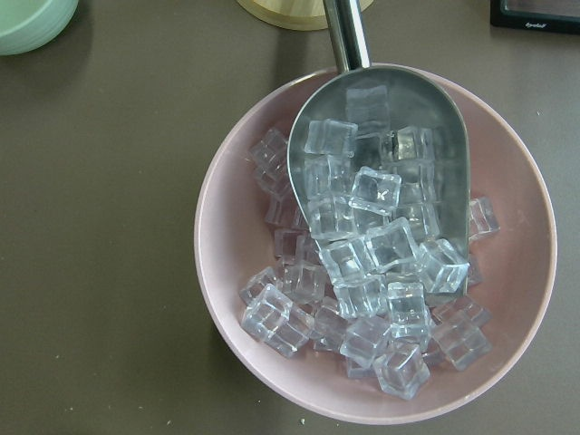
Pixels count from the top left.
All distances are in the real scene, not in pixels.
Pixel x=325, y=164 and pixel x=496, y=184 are four inches apart.
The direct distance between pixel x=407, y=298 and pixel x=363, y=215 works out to two inches.
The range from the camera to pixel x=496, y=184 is eleven inches.
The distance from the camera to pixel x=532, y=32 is fourteen inches.
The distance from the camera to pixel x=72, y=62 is fourteen inches.
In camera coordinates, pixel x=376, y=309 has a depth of nine inches.
